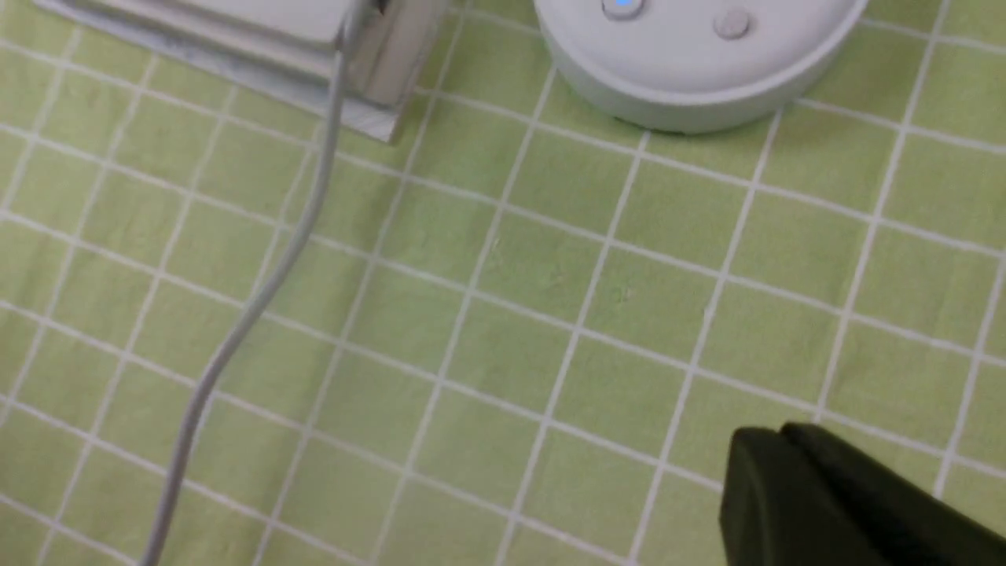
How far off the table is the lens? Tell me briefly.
It's 28.9 cm up.
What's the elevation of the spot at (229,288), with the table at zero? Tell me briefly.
Its height is 0.0 cm.
